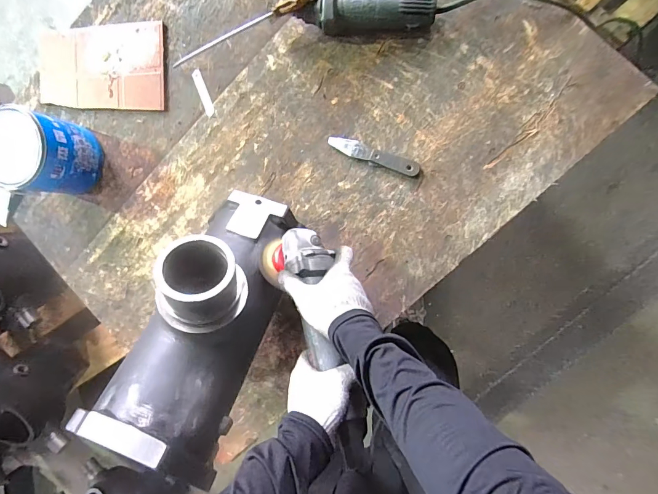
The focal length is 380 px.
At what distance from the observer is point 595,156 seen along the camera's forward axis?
1.227 m

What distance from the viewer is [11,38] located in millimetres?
1284

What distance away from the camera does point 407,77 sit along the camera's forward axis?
74.0cm

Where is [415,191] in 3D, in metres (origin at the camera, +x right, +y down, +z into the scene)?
(0.164, -0.107, 0.751)

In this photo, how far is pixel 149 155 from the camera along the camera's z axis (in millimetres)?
786

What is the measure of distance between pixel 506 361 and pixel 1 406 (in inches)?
58.15

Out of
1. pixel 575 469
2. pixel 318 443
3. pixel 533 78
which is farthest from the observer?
pixel 575 469

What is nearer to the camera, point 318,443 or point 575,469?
point 318,443

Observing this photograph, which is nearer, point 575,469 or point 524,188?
point 524,188

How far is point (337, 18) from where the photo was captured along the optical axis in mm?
687

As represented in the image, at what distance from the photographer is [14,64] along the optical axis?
128.3 cm

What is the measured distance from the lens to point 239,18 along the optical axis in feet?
2.462

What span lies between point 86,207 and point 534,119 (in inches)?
36.86

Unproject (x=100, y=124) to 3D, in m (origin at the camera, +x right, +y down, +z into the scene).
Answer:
(-0.502, -0.268, 0.784)

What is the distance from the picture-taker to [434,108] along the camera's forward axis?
741mm

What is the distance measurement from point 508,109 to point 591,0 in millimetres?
684

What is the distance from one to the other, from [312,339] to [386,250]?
33.2cm

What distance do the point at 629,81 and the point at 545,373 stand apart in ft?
2.920

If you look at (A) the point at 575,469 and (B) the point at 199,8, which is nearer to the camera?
(B) the point at 199,8

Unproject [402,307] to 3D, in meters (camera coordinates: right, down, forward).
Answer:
(0.142, 0.120, 0.763)

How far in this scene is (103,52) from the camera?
2.465ft

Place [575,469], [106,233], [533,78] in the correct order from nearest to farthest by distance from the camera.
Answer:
[533,78]
[106,233]
[575,469]

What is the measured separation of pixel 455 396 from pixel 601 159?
47.07 inches
